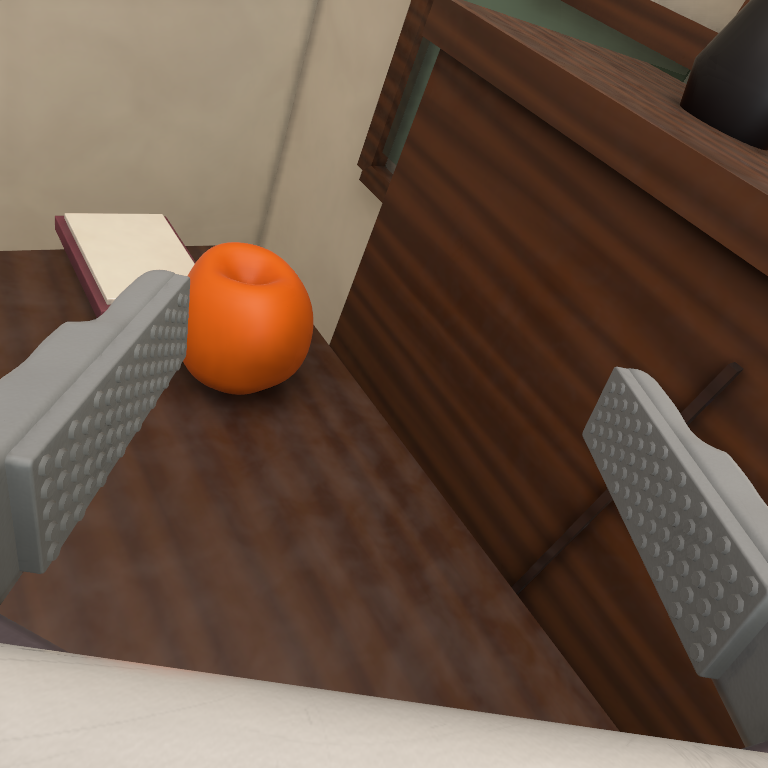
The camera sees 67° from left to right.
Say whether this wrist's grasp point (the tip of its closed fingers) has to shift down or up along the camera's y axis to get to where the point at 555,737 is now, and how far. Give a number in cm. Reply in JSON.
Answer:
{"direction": "down", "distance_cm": 3.4}

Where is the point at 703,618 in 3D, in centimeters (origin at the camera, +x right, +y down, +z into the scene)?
(5.4, 4.0, 9.8)

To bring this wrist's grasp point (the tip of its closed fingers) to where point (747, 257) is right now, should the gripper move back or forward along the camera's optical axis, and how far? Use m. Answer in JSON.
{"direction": "forward", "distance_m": 0.357}

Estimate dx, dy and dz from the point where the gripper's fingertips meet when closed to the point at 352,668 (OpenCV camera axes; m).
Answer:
(-0.033, 0.270, 0.394)

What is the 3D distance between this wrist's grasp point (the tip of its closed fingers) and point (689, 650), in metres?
0.084

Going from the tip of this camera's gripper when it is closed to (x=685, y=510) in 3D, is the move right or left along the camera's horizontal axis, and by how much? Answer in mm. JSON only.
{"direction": "right", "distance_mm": 52}

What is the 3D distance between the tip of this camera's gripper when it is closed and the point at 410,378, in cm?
76.1

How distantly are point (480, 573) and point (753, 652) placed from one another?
607 millimetres

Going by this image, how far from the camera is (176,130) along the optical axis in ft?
6.097

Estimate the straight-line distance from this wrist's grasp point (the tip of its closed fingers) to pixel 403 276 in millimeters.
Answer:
749

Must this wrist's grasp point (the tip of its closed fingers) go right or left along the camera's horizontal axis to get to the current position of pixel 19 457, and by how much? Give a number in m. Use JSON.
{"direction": "left", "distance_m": 0.052}

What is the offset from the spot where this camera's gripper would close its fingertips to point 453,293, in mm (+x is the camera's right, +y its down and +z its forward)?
(92, -119, 659)

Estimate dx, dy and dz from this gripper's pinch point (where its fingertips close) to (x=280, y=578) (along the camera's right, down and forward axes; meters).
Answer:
(-0.107, 0.199, 0.434)

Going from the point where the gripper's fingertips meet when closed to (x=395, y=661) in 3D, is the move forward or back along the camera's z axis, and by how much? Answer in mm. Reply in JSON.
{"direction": "forward", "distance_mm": 413}

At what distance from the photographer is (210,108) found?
1.869 metres

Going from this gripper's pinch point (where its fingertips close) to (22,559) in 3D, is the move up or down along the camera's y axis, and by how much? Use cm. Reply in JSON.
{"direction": "down", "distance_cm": 3.1}

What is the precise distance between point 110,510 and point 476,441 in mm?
471

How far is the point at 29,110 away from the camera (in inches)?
62.89

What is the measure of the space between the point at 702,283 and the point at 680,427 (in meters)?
0.503

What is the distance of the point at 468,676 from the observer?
22.60 inches
